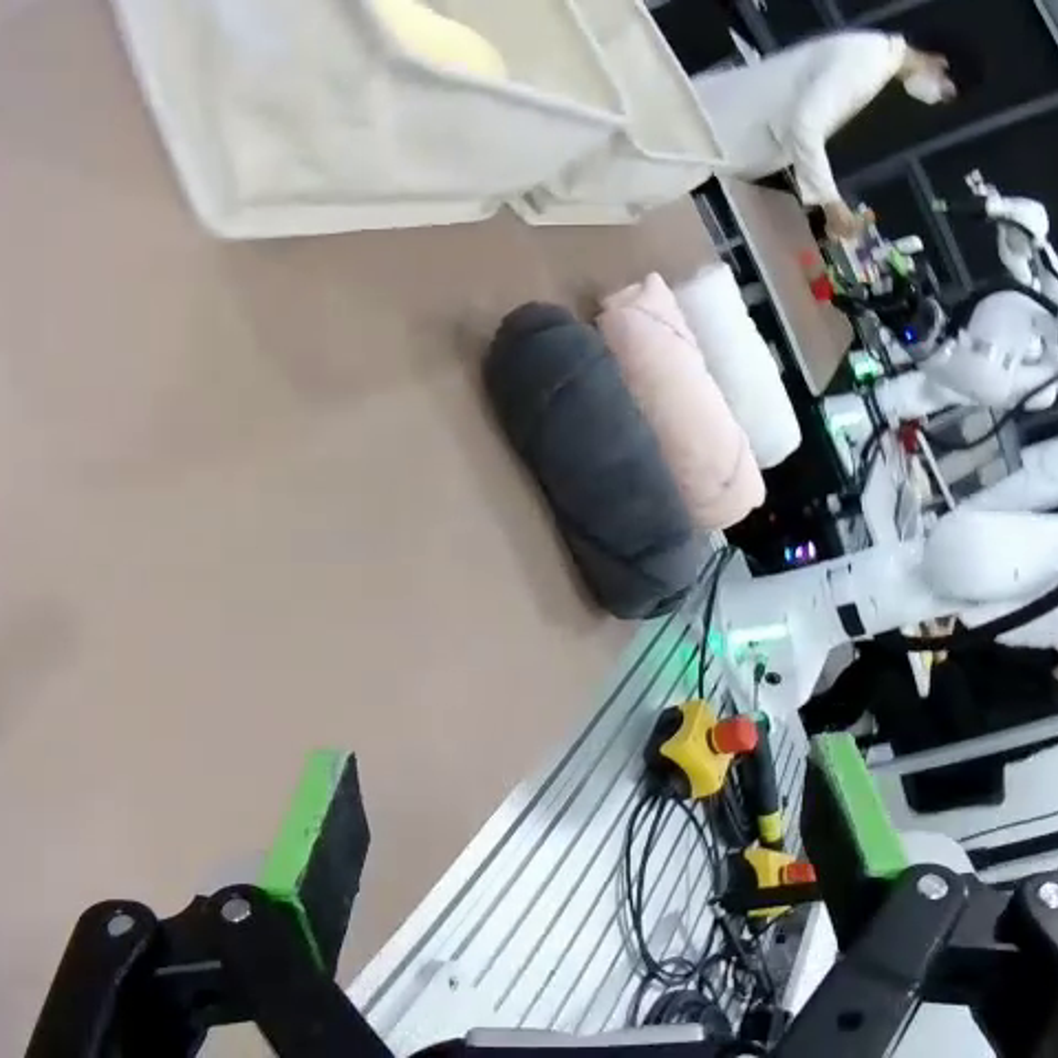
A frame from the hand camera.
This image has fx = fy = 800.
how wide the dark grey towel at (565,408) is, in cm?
7 cm
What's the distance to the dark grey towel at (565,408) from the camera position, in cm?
47 cm
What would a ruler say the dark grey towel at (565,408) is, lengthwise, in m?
0.21 m
